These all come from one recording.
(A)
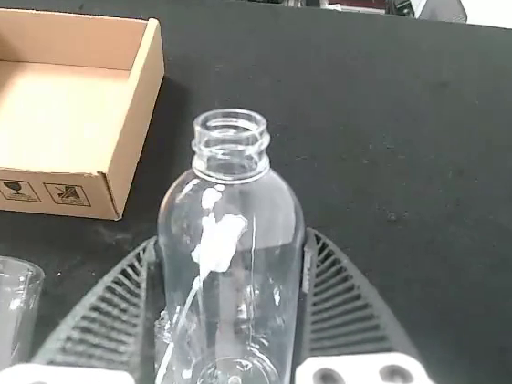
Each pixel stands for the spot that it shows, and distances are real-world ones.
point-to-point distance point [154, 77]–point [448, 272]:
9.2 in.
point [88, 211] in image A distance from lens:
10.0 in.
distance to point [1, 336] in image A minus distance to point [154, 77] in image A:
-3.6 in.
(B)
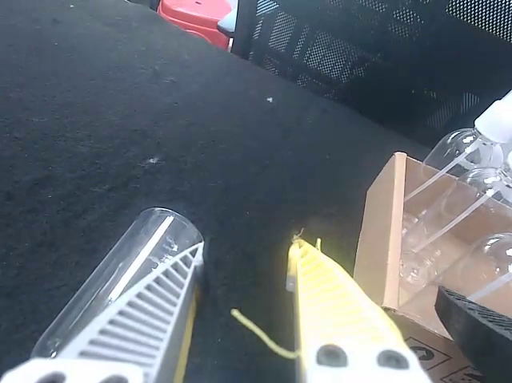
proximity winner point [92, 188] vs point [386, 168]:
Point [92, 188].
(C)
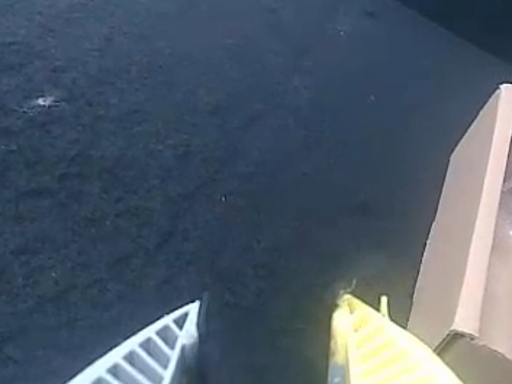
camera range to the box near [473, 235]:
8.1 in.
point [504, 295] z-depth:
10.3 in.
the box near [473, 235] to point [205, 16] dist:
6.9 in.
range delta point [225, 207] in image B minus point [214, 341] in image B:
2.5 in.
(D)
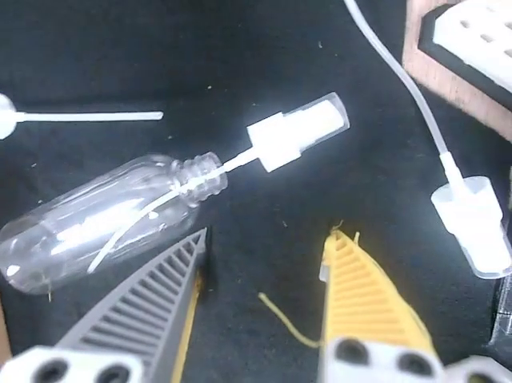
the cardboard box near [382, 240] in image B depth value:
8.8 in.
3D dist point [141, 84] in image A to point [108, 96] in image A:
2.6 in.
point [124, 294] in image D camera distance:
3.8 in.
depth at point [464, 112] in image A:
12.6 in.
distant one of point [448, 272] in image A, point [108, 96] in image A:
Point [108, 96] in image A.
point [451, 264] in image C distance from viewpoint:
8.4 in.
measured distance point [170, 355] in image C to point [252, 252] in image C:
4.8 in.
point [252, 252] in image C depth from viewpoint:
9.3 in.
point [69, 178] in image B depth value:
9.1 in.
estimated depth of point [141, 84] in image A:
10.5 in.
